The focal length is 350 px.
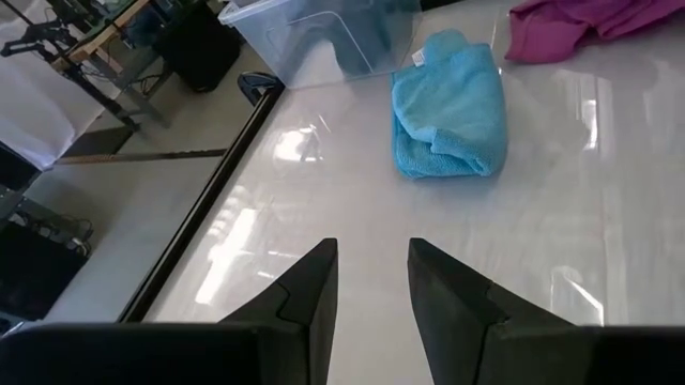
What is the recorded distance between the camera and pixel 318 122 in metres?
0.487

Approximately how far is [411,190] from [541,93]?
6.30 inches

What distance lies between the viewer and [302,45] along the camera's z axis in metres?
0.484

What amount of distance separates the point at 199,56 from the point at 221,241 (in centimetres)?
320.2

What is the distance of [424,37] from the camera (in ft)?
1.617

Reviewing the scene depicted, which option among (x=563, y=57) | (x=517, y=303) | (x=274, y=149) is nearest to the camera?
(x=517, y=303)

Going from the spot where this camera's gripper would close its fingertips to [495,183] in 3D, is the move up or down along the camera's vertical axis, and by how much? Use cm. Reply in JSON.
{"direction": "up", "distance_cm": 3.0}

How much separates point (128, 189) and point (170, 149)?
44.9 centimetres

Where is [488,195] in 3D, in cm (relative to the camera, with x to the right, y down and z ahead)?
(12.4, -0.1, 29.9)

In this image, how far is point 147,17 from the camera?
10.259 ft

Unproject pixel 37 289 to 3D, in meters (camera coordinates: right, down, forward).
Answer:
(-1.947, 0.594, 2.175)

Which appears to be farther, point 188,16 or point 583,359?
point 188,16

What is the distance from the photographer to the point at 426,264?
0.284 feet

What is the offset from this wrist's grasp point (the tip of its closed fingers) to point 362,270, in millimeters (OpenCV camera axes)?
(5, 48, 203)

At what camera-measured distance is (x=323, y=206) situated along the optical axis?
384 mm

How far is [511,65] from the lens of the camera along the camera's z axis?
1.251 ft

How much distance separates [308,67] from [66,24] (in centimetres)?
350.6

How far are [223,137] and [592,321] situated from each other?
2.608 metres

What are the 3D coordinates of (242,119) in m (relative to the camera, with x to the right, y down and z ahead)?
(-0.760, -0.568, 2.566)

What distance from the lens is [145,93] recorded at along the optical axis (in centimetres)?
316.8

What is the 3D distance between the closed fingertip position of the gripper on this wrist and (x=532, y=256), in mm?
193

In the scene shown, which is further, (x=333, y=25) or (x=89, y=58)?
(x=89, y=58)

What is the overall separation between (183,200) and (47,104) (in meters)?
2.544

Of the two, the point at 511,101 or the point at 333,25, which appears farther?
the point at 333,25

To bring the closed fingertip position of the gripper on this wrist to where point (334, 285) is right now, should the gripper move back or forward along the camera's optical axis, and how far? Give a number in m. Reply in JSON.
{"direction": "back", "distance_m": 0.022}

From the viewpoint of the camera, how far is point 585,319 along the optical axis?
215mm

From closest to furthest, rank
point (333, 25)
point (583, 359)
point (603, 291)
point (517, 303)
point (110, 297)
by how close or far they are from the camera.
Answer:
point (583, 359) < point (517, 303) < point (603, 291) < point (333, 25) < point (110, 297)
